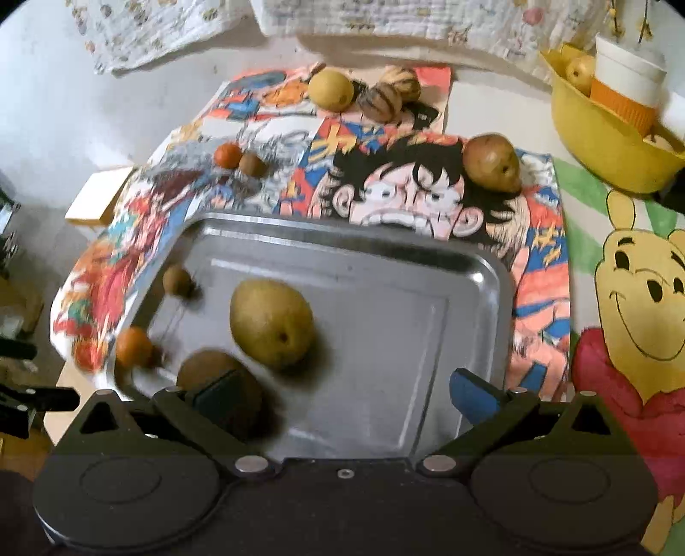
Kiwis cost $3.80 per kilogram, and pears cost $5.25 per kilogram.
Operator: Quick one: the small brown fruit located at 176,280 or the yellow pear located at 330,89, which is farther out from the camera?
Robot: The yellow pear
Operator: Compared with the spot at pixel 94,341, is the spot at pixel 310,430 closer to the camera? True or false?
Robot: True
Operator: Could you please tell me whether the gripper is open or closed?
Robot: It is open.
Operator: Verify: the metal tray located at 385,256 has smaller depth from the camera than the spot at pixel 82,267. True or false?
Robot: True
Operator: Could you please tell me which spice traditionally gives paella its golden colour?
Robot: Saffron
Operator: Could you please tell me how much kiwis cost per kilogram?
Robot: $3.80 per kilogram
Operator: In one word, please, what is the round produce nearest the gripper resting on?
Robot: Tray
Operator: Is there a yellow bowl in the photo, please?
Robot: Yes, there is a yellow bowl at the upper right.
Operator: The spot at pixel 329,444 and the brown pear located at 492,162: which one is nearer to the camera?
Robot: The spot at pixel 329,444
